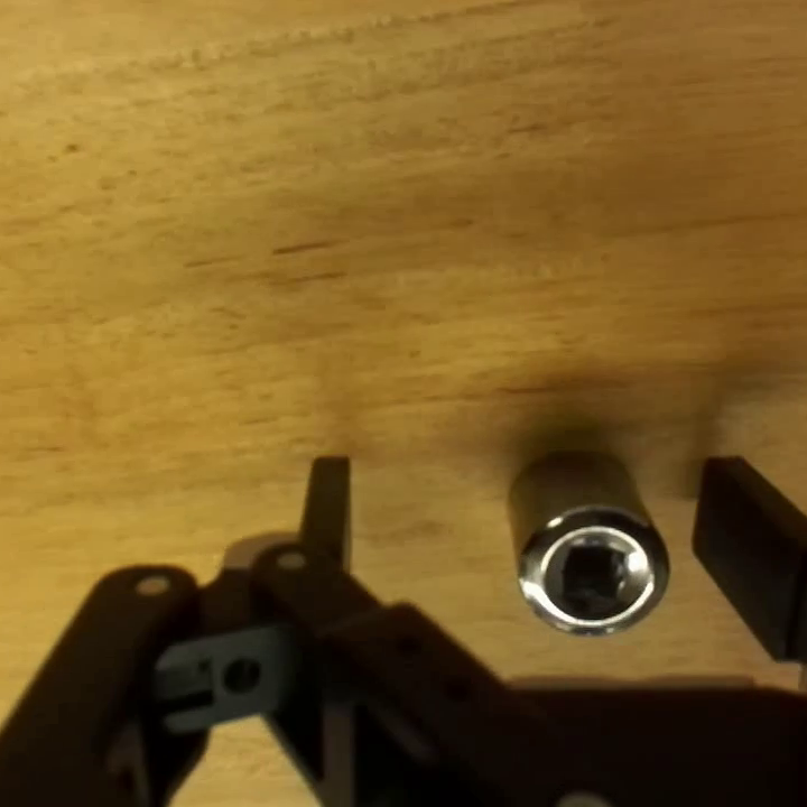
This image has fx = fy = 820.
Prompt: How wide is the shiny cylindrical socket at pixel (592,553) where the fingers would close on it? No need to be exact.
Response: 25 mm

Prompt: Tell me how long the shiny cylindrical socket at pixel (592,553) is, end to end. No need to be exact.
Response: 36 mm

